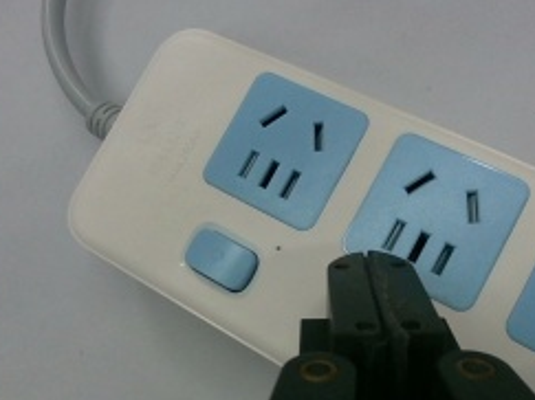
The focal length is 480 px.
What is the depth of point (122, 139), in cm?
13.2
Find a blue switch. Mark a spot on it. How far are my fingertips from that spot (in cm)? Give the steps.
Where the fingertips would meet: at (368, 291), depth ≈ 11.4 cm
Blue switch: at (225, 260), depth ≈ 11.9 cm
Ahead = object depth - fingertip depth = 11.9 - 11.4 = 0.5 cm
Right of the fingertips ≈ -3.5 cm
Down from the fingertips ≈ -0.7 cm
Distance = sqrt(ahead^2 + right^2 + down^2) = sqrt(0.5^2 + (-3.5)^2 + (-0.7)^2) = 3.6 cm
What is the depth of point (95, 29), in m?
0.177
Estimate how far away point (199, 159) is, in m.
0.126
